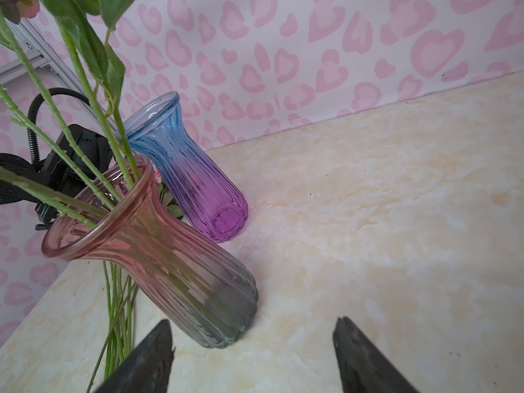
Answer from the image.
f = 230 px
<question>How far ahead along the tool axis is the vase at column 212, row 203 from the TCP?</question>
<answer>10.5 in</answer>
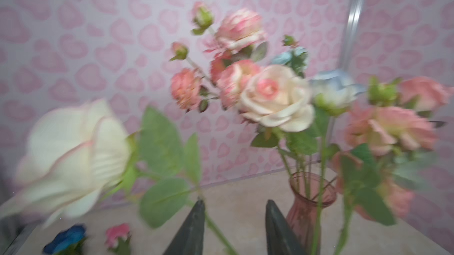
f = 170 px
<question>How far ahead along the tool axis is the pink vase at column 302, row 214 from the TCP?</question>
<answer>6.9 in</answer>
